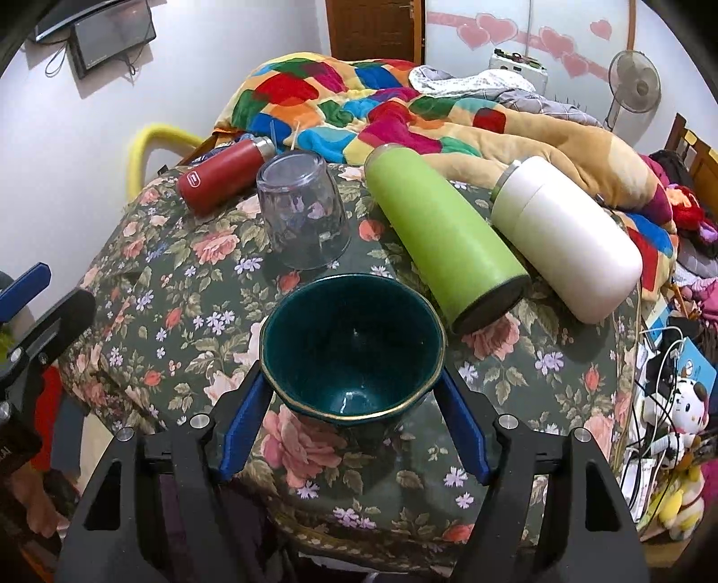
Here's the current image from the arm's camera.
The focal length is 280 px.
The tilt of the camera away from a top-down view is 32 deg.
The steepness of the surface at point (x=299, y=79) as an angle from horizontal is 29 deg.
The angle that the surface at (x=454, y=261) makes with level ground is 41 deg.
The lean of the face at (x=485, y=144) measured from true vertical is 67 deg.
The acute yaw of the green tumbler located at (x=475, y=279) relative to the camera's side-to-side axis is 70 deg.
